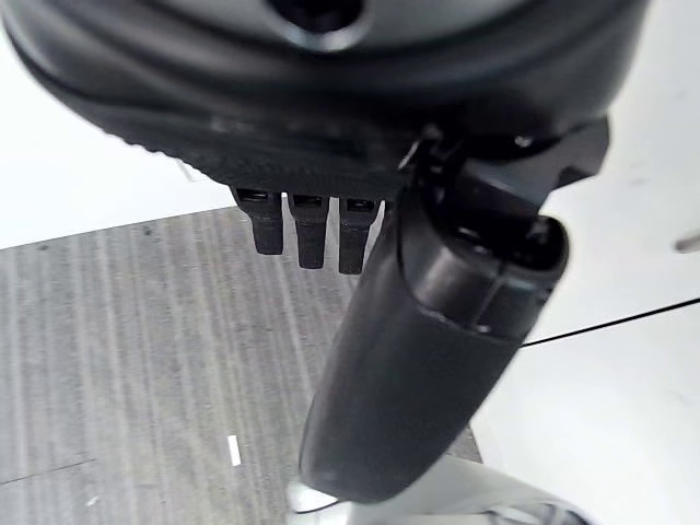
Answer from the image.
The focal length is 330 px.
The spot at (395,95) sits 47 mm from the camera.
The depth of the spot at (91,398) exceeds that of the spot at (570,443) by 235 mm.
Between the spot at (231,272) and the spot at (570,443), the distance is 613 mm.
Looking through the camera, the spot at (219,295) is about 658 mm away.
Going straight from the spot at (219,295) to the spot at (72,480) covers 374 mm.
